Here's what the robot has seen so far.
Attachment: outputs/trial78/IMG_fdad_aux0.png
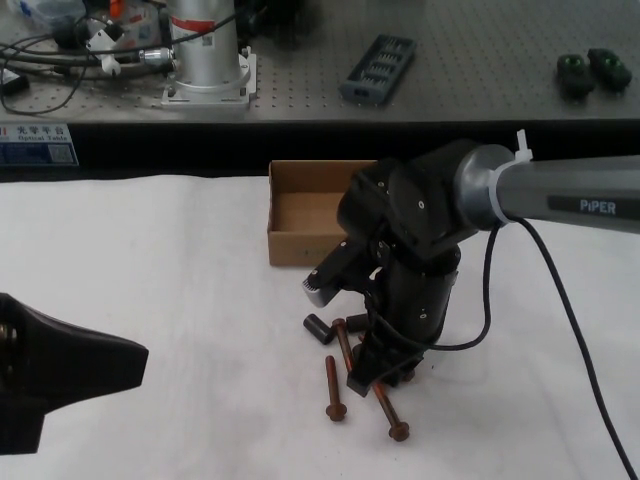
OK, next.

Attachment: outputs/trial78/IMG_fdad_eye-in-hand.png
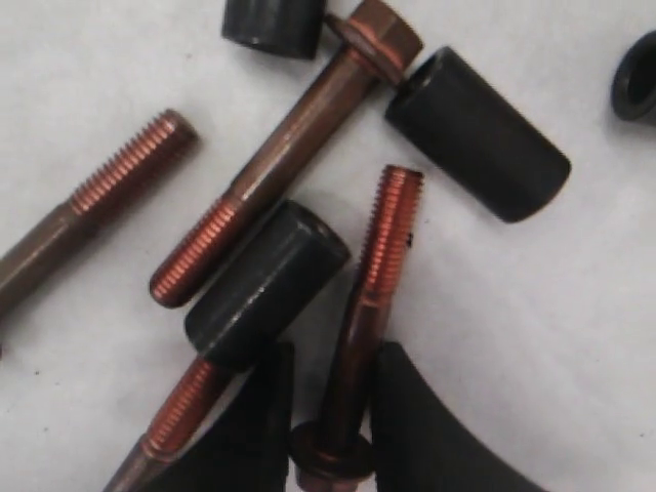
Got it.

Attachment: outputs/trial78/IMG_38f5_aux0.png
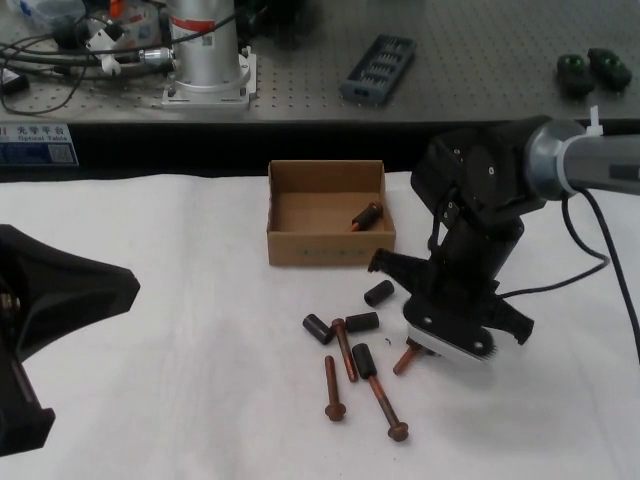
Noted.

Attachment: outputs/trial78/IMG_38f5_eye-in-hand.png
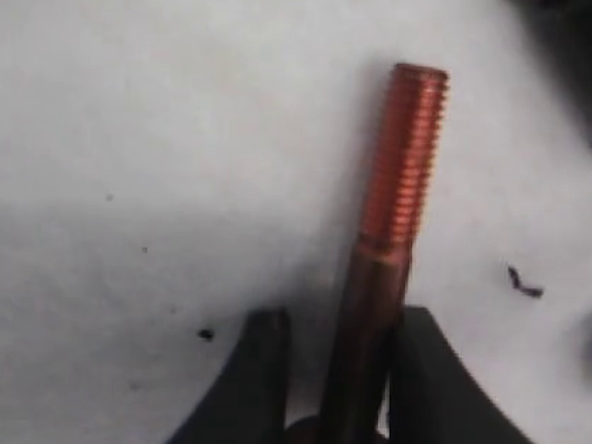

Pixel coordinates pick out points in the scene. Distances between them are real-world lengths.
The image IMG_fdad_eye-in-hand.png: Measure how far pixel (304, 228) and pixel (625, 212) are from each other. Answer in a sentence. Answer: It's about 7.3 centimeters.
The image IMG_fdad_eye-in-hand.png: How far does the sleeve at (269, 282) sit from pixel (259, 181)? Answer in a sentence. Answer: They're about 1.9 centimeters apart.
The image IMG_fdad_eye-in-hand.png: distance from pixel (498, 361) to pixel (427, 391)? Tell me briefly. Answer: Straight line: 3.5 centimeters.
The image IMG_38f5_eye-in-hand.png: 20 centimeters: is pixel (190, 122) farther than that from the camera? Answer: No
